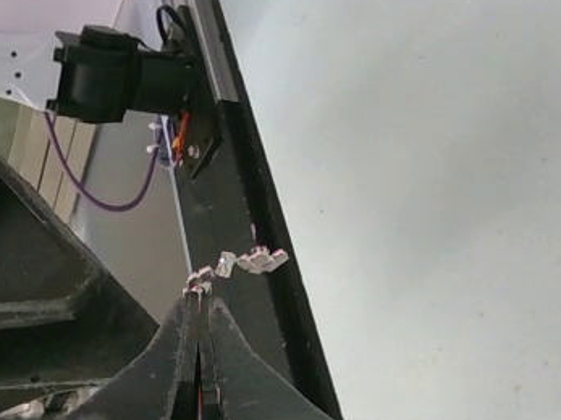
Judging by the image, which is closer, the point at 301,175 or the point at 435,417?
the point at 435,417

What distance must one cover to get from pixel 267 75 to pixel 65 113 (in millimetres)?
198

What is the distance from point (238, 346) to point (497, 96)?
0.265 m

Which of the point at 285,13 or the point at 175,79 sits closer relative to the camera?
the point at 285,13

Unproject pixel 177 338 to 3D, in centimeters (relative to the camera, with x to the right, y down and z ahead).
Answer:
(-1.9, 2.3, 11.1)

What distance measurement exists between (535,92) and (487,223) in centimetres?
6.6

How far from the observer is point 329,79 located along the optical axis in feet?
1.517

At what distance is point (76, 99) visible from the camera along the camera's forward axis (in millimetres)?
581

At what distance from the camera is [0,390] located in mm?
177

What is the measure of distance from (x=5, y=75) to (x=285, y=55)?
0.249 meters

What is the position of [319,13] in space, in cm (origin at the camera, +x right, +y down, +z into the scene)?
(2.7, -14.5, 48.0)

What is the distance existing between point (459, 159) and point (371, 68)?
0.102 m

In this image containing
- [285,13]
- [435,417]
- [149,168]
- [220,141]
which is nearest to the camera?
[435,417]

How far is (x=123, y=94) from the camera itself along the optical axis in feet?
1.979

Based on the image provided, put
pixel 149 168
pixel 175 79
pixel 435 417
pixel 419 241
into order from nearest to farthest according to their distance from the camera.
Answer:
pixel 435 417
pixel 419 241
pixel 175 79
pixel 149 168

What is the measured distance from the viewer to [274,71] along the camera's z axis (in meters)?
0.532

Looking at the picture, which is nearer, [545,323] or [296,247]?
[545,323]

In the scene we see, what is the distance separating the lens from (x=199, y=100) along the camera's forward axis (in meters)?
0.631

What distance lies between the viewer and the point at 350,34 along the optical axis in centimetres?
44.4

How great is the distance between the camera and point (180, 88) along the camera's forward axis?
2.102 feet

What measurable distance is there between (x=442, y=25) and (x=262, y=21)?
22.2 cm

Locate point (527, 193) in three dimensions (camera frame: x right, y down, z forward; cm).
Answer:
(11.5, -0.8, 31.3)

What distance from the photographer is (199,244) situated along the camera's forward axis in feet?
2.016
